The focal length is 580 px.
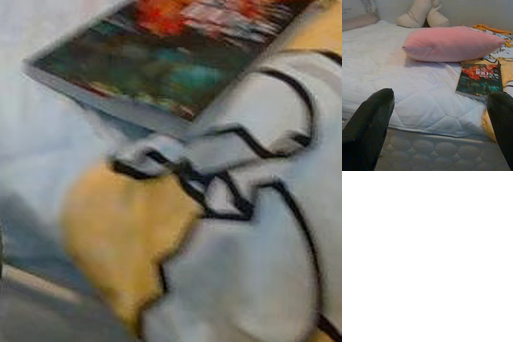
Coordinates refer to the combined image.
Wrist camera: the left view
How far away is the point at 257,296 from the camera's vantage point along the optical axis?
0.29m

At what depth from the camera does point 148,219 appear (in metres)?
0.32

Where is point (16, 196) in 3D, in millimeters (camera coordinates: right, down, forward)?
(-95, 16, 353)

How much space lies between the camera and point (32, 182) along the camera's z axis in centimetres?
35.3

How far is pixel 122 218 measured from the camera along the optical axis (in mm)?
327

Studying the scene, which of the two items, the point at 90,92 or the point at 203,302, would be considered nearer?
the point at 203,302

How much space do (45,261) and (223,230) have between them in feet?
0.40

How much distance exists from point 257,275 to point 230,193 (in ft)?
0.15

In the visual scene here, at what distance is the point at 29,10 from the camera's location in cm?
46.1

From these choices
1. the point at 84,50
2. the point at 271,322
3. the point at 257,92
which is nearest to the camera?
the point at 271,322

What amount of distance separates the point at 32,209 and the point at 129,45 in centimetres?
13.8

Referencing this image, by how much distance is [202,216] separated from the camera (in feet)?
1.02

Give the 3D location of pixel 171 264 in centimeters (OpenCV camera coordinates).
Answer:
(0.0, 5.0, 31.3)

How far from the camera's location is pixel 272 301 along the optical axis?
29.0cm

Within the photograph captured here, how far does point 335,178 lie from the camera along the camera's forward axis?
0.30 meters

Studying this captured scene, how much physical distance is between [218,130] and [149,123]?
4.4cm

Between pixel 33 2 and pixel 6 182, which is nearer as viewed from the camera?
pixel 6 182

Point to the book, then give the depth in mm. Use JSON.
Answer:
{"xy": [175, 43], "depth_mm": 404}
